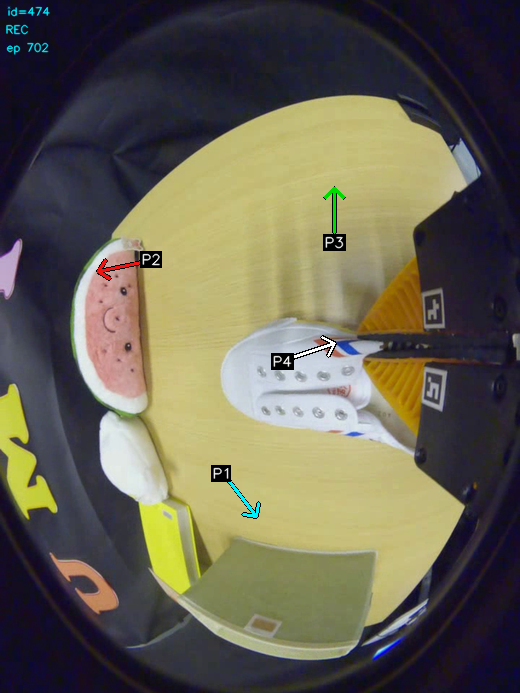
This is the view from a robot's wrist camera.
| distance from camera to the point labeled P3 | 174 millimeters |
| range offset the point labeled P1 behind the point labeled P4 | 131 millimeters |
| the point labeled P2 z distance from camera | 253 millimeters |
